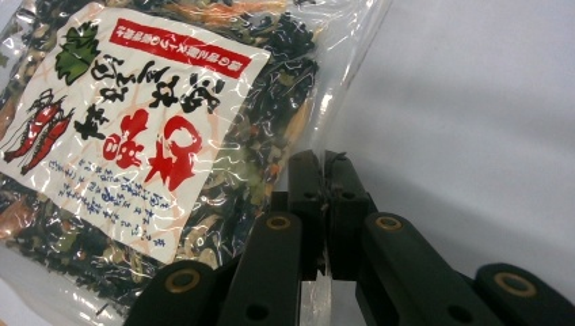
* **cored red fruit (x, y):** no cored red fruit visible
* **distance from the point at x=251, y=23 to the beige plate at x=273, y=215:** not in frame
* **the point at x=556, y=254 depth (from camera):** 11.9 cm
